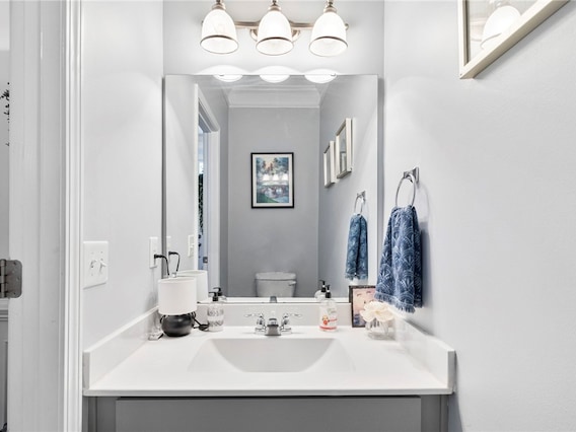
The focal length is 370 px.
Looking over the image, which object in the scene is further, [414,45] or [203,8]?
[203,8]

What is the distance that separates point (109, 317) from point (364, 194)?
1.11 meters

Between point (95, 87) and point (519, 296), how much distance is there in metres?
1.13

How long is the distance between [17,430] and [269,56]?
156 centimetres

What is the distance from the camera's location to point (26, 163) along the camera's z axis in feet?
2.76

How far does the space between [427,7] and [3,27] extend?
1.21 meters

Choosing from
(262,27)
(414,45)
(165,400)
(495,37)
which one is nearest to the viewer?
(495,37)

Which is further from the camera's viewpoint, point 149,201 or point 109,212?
point 149,201

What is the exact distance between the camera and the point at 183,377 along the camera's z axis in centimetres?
101

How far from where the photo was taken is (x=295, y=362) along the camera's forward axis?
1.37 m

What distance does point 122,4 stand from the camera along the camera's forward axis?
1.18 metres

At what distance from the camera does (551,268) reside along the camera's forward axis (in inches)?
24.7

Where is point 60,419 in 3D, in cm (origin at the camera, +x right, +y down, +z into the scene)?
(-54, 48, 85)

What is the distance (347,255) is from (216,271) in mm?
590

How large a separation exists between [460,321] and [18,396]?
1079mm

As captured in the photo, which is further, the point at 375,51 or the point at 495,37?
the point at 375,51

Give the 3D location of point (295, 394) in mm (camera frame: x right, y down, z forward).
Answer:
(19, 463, 949)

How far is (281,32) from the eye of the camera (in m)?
1.54

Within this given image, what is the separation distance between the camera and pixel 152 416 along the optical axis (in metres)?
0.95

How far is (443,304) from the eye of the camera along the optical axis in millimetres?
1040

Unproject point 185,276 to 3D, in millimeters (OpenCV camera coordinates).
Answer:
(-444, 260, 1560)

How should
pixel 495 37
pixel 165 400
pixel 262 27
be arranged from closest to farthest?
pixel 495 37 < pixel 165 400 < pixel 262 27

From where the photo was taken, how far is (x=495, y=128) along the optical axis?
0.79 metres
